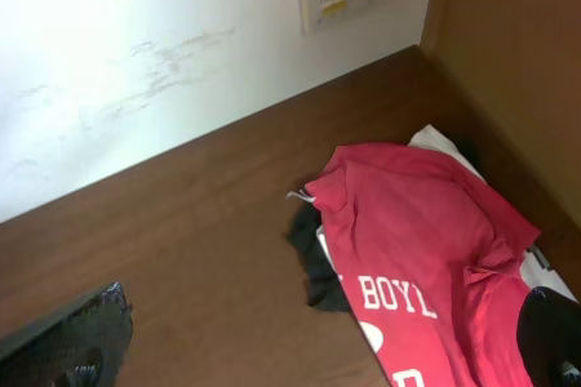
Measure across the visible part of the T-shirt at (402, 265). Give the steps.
Physical size ≈ 23.9 cm
Endpoints: (335, 265), (519, 265)
Size in pixels = 519 - 335 = 184 px
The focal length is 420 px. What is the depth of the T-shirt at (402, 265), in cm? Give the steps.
Depth = focal length * physical size / size in pixels = 420 * 23.9 / 184 = 54.6 cm
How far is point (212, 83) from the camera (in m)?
0.610
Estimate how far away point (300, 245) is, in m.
0.588
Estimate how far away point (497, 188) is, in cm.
63.9
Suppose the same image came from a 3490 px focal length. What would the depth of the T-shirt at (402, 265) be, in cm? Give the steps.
Depth = focal length * physical size / size in pixels = 3490 * 23.9 / 184 = 453.3 cm
